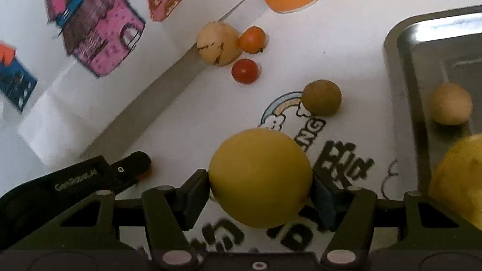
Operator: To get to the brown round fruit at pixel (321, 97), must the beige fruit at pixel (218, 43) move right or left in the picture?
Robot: right
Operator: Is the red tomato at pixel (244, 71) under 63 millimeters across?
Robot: Yes.
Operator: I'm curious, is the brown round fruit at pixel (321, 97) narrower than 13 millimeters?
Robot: No.
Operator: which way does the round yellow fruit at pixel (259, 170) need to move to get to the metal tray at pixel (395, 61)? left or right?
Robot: right
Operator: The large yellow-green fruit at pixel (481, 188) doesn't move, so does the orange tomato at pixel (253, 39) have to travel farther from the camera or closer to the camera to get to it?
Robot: closer
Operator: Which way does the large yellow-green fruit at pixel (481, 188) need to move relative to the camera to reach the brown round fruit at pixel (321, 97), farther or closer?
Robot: farther
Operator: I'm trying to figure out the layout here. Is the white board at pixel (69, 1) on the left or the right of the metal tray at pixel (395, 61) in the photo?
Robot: left
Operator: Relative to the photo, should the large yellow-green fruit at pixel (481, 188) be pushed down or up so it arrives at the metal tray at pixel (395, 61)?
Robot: up
